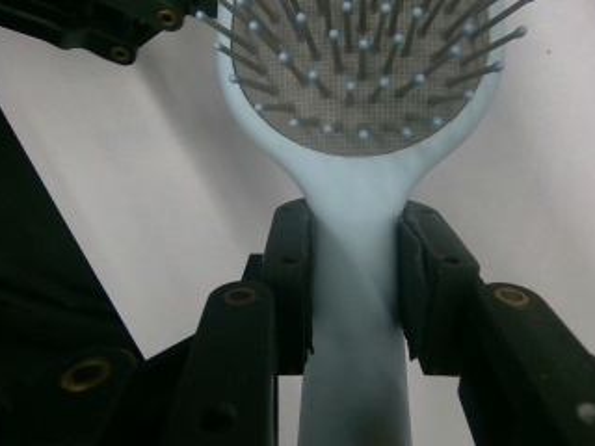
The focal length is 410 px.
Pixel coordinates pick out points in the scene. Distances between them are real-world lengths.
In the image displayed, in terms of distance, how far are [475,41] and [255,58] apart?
0.163 ft

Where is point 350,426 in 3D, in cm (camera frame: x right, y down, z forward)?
(1.1, 4.3, 8.5)

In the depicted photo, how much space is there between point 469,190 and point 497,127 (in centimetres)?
2.9

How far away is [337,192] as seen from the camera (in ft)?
0.310

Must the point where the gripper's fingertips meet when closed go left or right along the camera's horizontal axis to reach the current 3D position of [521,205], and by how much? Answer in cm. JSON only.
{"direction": "right", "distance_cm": 8.0}

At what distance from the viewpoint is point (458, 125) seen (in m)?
0.091

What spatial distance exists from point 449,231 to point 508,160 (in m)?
0.102

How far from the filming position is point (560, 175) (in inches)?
6.42

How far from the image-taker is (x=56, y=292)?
25.9 cm

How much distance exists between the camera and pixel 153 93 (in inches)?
7.35

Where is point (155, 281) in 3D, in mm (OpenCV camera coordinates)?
(-65, 27, 188)

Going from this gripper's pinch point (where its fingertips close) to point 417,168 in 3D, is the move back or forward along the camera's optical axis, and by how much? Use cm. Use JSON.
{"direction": "back", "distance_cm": 1.8}

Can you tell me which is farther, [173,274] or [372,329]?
[173,274]

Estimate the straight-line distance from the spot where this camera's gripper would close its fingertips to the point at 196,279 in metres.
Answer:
0.098

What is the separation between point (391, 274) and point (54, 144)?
0.174 metres

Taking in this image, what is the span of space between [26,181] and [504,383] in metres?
0.279

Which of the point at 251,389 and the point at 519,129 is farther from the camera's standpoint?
the point at 519,129

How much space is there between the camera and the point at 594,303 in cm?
16.2

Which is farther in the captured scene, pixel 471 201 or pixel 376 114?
pixel 471 201

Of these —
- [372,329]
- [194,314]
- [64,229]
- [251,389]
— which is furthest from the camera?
[64,229]

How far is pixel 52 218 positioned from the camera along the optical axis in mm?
256

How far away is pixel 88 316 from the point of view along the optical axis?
262 mm

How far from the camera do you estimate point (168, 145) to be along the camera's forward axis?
0.186m

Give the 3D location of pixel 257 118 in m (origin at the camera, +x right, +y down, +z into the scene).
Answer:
(-0.009, -0.025, 0.095)

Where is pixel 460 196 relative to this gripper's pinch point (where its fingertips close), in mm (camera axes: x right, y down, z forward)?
(54, -18, 58)

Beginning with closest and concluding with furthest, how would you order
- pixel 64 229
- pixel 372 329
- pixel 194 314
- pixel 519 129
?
pixel 372 329
pixel 519 129
pixel 194 314
pixel 64 229
